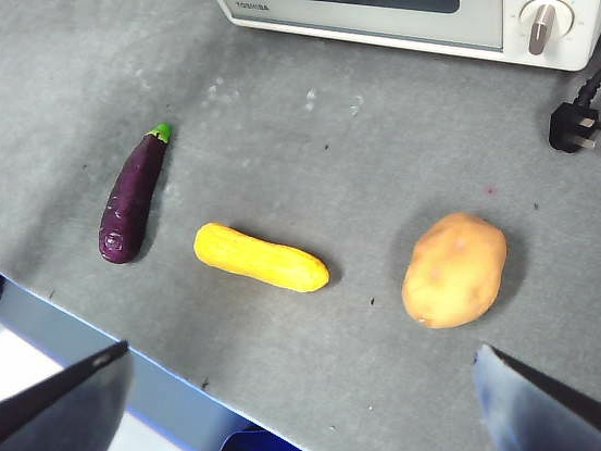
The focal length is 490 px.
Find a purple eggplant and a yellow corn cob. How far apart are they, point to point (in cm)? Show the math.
Purple eggplant: pixel (135, 196), depth: about 49.3 cm
Yellow corn cob: pixel (261, 258), depth: about 41.2 cm
Offset across the image: about 14.7 cm
Depth offset = 49.3 - 41.2 = 8.1 cm
Straight-line distance = sqrt(offset across the image^2 + depth offset^2) = sqrt(14.7^2 + 8.1^2) = 16.8 cm
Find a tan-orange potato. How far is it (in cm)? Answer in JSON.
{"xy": [454, 271], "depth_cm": 32.9}
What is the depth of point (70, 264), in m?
0.527
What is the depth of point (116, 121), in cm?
58.1
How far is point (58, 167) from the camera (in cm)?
58.7
